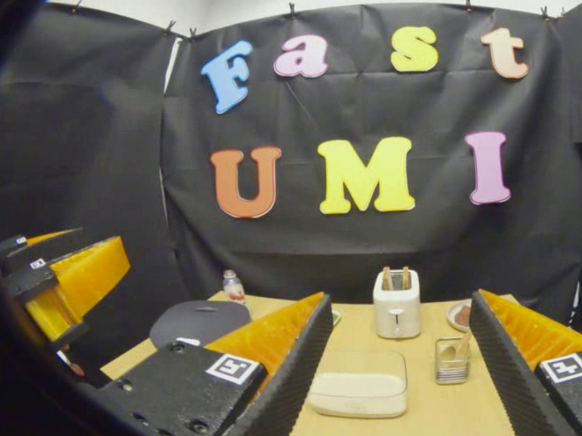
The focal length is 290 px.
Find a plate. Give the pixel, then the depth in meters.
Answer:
(460, 315), 0.703 meters

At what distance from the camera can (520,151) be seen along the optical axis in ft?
2.658

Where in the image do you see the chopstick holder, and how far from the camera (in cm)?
(452,361), 44.9 cm

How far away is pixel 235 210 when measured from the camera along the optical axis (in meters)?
1.177

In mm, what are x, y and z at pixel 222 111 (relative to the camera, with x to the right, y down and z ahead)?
(-333, -498, 1148)

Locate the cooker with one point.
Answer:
(198, 322)

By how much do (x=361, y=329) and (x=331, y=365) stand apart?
202 mm

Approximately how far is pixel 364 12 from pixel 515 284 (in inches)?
61.55

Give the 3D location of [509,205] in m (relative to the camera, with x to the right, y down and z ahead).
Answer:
(0.820, -0.035, 0.849)

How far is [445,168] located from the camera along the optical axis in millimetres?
932

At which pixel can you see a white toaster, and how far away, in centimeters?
[397, 305], 67.6 centimeters

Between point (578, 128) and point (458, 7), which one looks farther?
point (458, 7)

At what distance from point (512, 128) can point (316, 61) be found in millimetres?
899

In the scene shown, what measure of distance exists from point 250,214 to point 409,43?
42.22 inches

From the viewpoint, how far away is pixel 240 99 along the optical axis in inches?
44.29

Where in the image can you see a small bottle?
(234, 284)

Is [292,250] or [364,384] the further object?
[292,250]

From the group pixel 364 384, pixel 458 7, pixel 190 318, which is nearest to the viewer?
pixel 364 384

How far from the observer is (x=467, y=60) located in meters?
0.861

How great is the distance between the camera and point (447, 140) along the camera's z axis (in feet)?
3.032

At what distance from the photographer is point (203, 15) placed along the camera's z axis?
4.125 feet

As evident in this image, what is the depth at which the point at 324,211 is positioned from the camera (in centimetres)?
109.7
